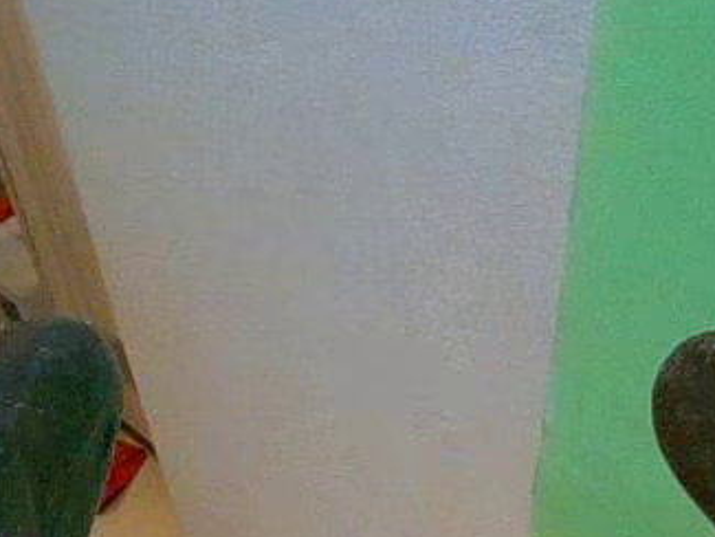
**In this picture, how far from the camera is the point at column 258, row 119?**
It's about 30.9 centimeters away.

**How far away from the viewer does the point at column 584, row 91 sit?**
Roughly 20.8 centimeters.

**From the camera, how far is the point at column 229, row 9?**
The depth is 29.0 centimeters.

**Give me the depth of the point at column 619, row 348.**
I'd estimate 23.3 centimeters.

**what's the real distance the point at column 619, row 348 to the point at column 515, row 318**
Estimated: 3.6 centimeters.

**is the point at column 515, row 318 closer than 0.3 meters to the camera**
Yes.

